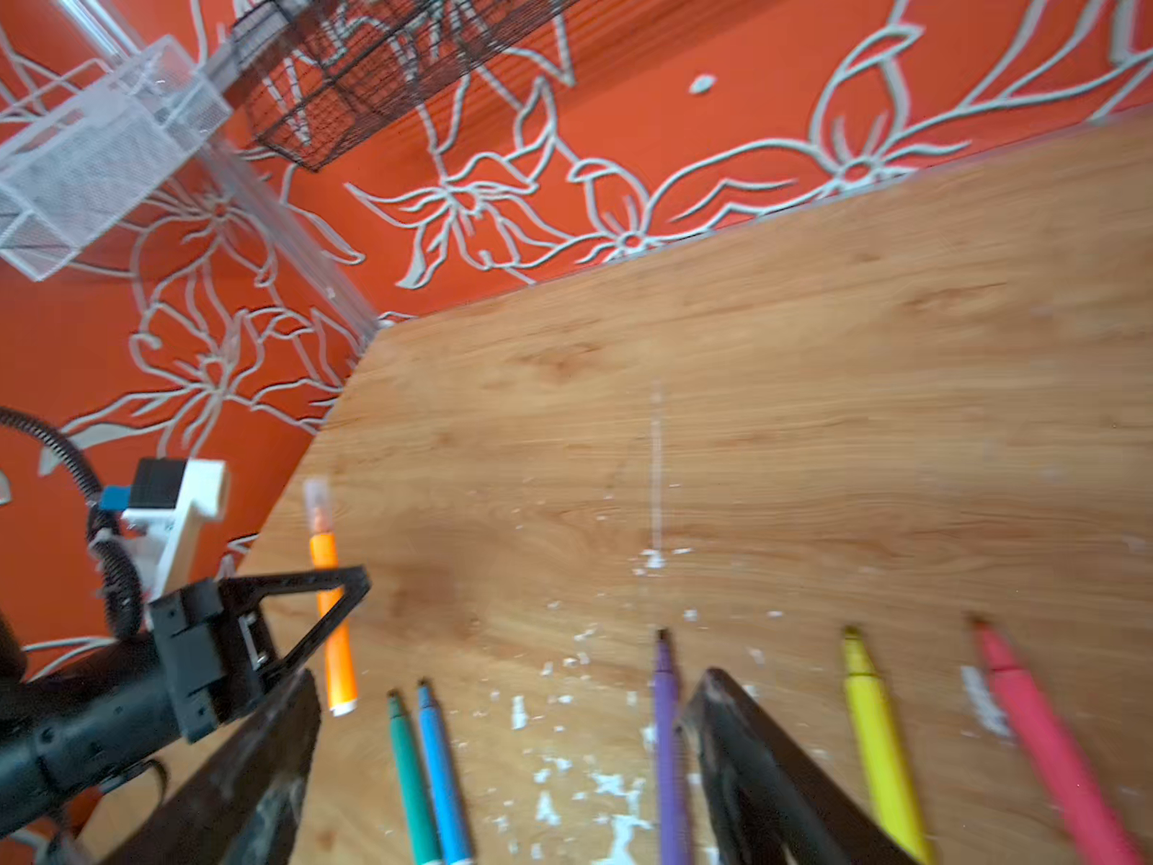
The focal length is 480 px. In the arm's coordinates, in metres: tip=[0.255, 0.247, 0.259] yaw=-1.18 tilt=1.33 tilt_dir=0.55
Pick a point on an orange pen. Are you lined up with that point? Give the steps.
Orange pen: at (342, 689)
Going straight down, the gripper lands at: (770, 852)
Offset right in the picture ≈ -0.206 m
Offset up in the picture ≈ 0.078 m
Picture right, in the arm's axes = (cos(yaw), sin(yaw)) = (cos(-1.18), sin(-1.18)) = (0.381, -0.925)
Picture up, in the arm's axes = (-sin(yaw), cos(yaw)) = (0.925, 0.381)
Move = offset right × picture right + offset up × picture up = -0.206 × (0.381, -0.925) + 0.078 × (0.925, 0.381) = (-0.006, 0.220) m
Target = tip + move = (0.255, 0.247) + (-0.006, 0.220) = (0.249, 0.467) m
Distance to move = √((-0.006)² + 0.220²) = 0.220 m
Lined up (within 0.02 m)? 0.220 ≥ 0.02, so no
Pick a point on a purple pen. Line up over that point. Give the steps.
Purple pen: at (674, 821)
Going straight down, the gripper lands at: (770, 852)
Offset right in the picture ≈ -0.040 m
Offset up in the picture ≈ 0.013 m
Picture right, in the arm's axes = (cos(yaw), sin(yaw)) = (cos(-1.18), sin(-1.18)) = (0.381, -0.925)
Picture up, in the arm's axes = (-sin(yaw), cos(yaw)) = (0.925, 0.381)
Move = offset right × picture right + offset up × picture up = -0.040 × (0.381, -0.925) + 0.013 × (0.925, 0.381) = (-0.003, 0.042) m
Target = tip + move = (0.255, 0.247) + (-0.003, 0.042) = (0.252, 0.289) m
Distance to move = √((-0.003)² + 0.042²) = 0.042 m
Lined up already (within 0.02 m)? 0.042 ≥ 0.02, so no
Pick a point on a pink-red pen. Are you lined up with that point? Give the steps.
Pink-red pen: at (1058, 761)
Going straight down, the gripper lands at: (770, 852)
Offset right in the picture ≈ 0.122 m
Offset up in the picture ≈ 0.019 m
Picture right, in the arm's axes = (cos(yaw), sin(yaw)) = (cos(-1.18), sin(-1.18)) = (0.381, -0.925)
Picture up, in the arm's axes = (-sin(yaw), cos(yaw)) = (0.925, 0.381)
Move = offset right × picture right + offset up × picture up = 0.122 × (0.381, -0.925) + 0.019 × (0.925, 0.381) = (0.064, -0.106) m
Target = tip + move = (0.255, 0.247) + (0.064, -0.106) = (0.319, 0.141) m
Distance to move = √(0.064² + (-0.106)²) = 0.124 m
Lined up (within 0.02 m)? 0.124 ≥ 0.02, so no
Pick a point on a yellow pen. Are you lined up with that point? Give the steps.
Yellow pen: at (865, 692)
Going straight down, the gripper lands at: (770, 852)
Offset right in the picture ≈ 0.068 m
Offset up in the picture ≈ 0.053 m
Picture right, in the arm's axes = (cos(yaw), sin(yaw)) = (cos(-1.18), sin(-1.18)) = (0.381, -0.925)
Picture up, in the arm's axes = (-sin(yaw), cos(yaw)) = (0.925, 0.381)
Move = offset right × picture right + offset up × picture up = 0.068 × (0.381, -0.925) + 0.053 × (0.925, 0.381) = (0.075, -0.043) m
Target = tip + move = (0.255, 0.247) + (0.075, -0.043) = (0.330, 0.204) m
Distance to move = √(0.075² + (-0.043)²) = 0.086 m
Lined up (within 0.02 m)? 0.086 ≥ 0.02, so no
